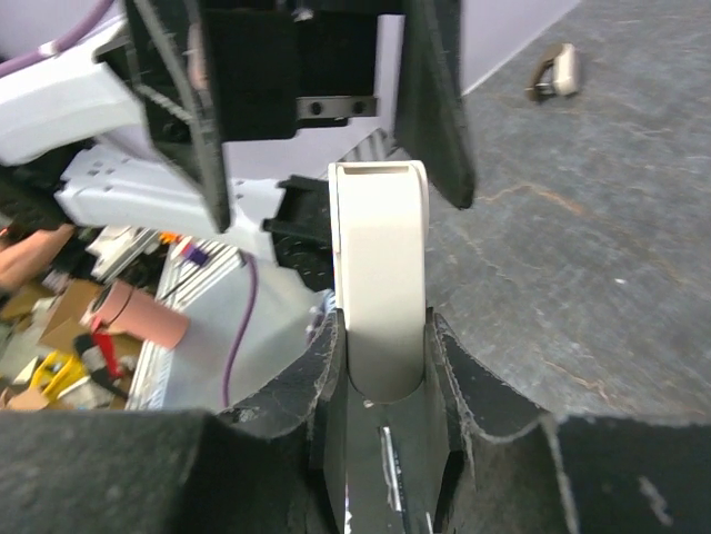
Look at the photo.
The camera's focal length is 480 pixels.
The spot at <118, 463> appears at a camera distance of 3.3 centimetres.
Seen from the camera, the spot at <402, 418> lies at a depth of 41.1 centimetres.
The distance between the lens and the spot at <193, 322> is 82.6 centimetres.
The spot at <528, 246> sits 41.7 centimetres from the camera.
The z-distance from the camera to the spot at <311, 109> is 21.5 centimetres.
